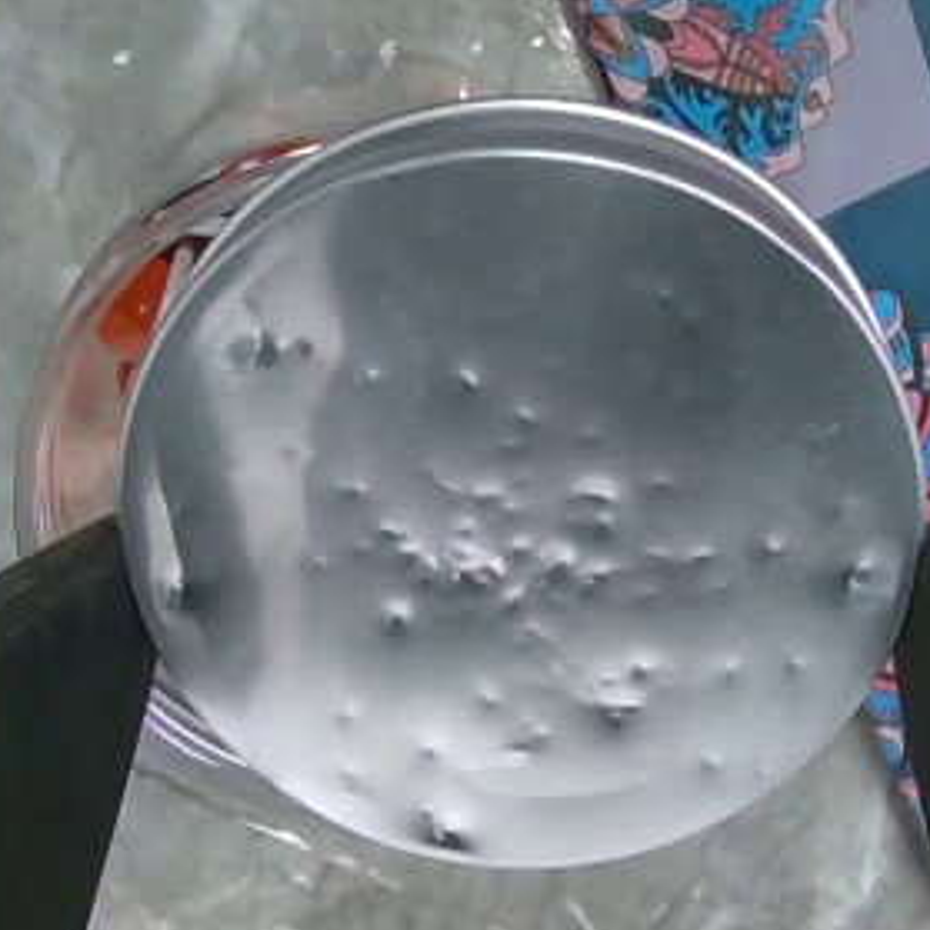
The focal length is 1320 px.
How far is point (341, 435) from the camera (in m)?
0.131
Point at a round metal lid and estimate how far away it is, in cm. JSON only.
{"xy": [521, 505], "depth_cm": 13.4}
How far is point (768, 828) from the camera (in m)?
0.295
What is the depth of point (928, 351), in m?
0.259
